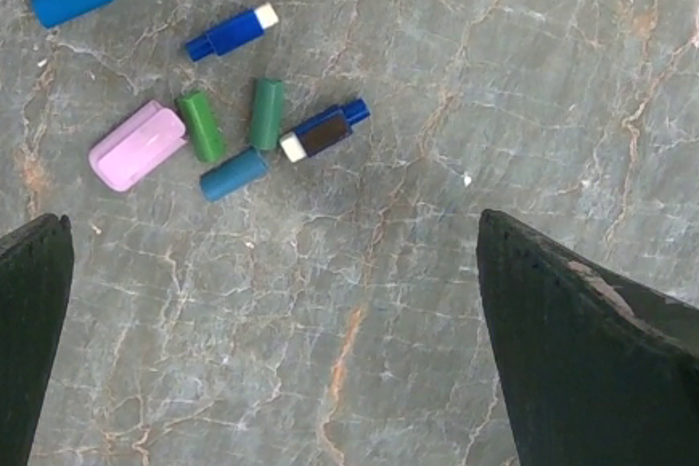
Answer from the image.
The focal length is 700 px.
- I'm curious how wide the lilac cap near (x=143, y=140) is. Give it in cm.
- The lilac cap near (x=143, y=140): about 2.3 cm.
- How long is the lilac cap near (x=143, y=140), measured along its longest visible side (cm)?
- Somewhere around 4.1 cm.
